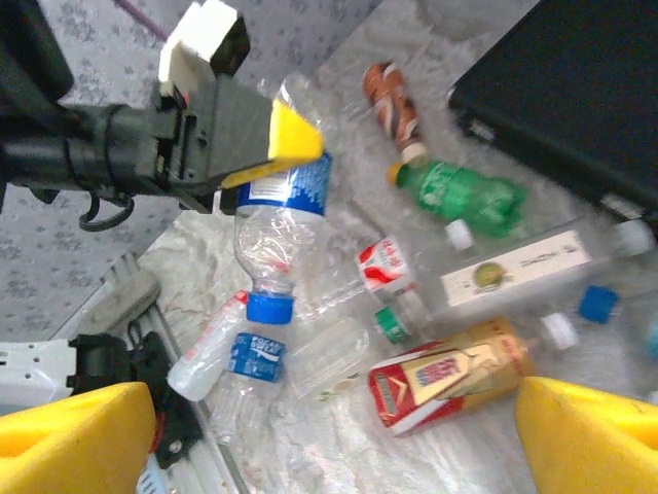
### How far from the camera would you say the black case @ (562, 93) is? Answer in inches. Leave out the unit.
16.1

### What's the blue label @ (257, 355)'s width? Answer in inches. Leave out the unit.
2.4

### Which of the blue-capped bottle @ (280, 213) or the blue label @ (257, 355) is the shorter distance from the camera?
blue-capped bottle

